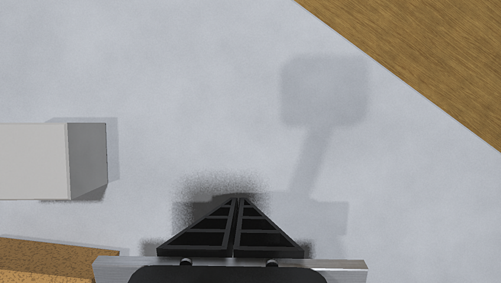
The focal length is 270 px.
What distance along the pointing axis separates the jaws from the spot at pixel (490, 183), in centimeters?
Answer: 1.8 centimeters
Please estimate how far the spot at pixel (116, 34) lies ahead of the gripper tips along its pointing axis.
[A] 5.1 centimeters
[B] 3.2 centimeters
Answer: [B]
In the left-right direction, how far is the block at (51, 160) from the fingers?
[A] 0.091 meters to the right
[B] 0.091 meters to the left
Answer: [B]
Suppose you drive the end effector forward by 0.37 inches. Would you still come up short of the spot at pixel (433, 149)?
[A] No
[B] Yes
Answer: [B]
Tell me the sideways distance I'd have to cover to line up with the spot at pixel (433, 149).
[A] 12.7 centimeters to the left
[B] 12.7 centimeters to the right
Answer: [B]
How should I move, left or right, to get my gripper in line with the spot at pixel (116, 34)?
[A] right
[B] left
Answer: [B]
